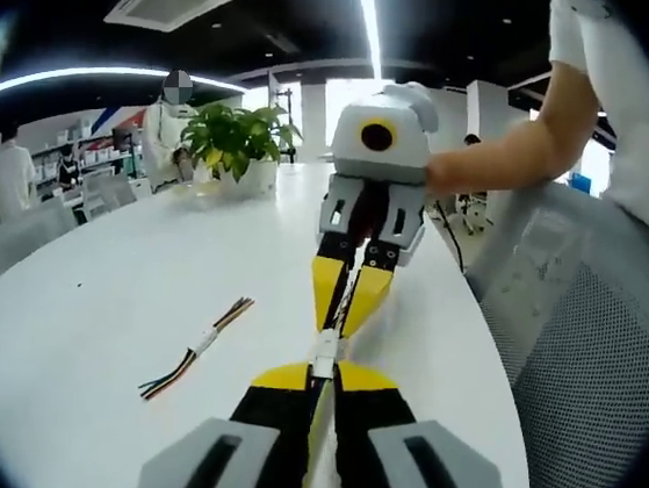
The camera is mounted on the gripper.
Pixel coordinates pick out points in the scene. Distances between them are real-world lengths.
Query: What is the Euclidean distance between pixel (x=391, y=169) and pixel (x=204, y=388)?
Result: 227 millimetres
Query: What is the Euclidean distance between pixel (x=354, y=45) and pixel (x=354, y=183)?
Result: 4872 millimetres
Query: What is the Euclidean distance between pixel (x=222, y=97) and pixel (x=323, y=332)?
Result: 6716 millimetres
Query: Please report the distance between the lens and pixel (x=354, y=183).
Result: 200 millimetres
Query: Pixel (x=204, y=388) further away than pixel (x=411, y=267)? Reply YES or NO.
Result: NO
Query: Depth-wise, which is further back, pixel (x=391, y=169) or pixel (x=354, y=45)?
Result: pixel (x=354, y=45)
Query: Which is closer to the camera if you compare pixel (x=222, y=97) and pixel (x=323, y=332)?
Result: pixel (x=323, y=332)
